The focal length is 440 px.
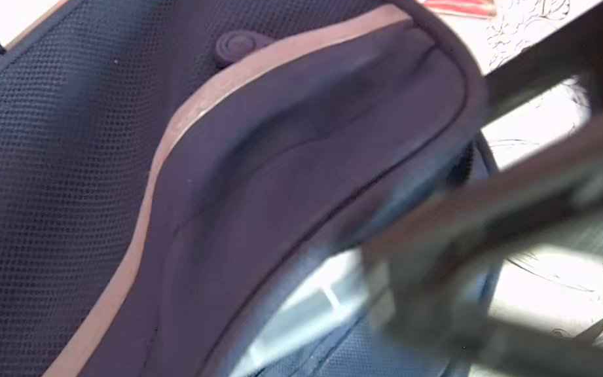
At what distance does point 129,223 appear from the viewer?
0.466 feet

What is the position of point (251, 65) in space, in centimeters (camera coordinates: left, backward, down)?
(1.4, -11.6, -3.1)

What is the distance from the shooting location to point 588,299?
0.416m

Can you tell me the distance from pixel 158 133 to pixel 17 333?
3.03 inches

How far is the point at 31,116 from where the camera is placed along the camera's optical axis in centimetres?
14.1

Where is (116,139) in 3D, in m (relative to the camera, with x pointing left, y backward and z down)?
(0.067, -0.149, -0.017)

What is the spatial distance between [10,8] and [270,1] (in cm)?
10.5

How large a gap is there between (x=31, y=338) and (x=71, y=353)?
0.015 metres

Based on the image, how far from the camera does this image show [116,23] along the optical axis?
0.160 metres

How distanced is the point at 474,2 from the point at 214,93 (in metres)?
0.368

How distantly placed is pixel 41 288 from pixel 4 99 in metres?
0.066

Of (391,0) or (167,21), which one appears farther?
(167,21)

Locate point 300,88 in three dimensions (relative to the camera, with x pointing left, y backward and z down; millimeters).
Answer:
(2, -115, -24)

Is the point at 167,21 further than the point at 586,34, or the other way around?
the point at 167,21

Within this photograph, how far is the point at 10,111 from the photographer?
0.138m

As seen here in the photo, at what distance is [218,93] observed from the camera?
0.112 meters

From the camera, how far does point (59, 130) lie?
0.144 metres

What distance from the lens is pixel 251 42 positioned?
13.2 centimetres

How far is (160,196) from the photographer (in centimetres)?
11.4
